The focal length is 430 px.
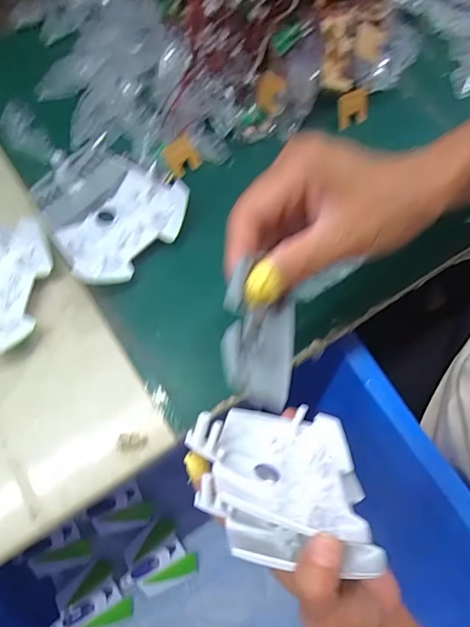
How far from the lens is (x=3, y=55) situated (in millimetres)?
405

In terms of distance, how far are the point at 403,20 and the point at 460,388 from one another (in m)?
0.34

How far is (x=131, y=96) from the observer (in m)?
0.39

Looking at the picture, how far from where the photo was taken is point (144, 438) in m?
0.29

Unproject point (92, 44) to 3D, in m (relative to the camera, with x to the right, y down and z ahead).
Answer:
(-0.128, -0.234, 0.402)

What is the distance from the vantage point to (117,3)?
15.98 inches

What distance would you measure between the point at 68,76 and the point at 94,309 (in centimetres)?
22.2

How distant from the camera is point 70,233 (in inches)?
13.23

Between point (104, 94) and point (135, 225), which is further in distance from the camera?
point (104, 94)

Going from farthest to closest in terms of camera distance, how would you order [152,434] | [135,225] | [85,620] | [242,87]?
1. [85,620]
2. [242,87]
3. [135,225]
4. [152,434]

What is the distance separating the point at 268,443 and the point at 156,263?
16.1 cm

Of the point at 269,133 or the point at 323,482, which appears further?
the point at 269,133

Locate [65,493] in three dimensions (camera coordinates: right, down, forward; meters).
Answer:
(-0.117, 0.124, 0.273)

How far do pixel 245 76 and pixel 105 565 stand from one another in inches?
24.41

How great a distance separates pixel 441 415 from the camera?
425 mm

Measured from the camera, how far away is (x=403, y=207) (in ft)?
0.74

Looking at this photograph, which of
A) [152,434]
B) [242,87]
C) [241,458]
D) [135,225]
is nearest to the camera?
[241,458]

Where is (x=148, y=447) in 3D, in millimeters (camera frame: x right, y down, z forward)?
(-61, 95, 287)

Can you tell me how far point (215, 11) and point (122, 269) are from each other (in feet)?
0.69

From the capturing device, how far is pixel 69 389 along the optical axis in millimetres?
299

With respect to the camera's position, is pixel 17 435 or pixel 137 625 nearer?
pixel 17 435

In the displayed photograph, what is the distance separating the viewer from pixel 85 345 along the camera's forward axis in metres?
0.31

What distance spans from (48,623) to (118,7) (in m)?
0.71
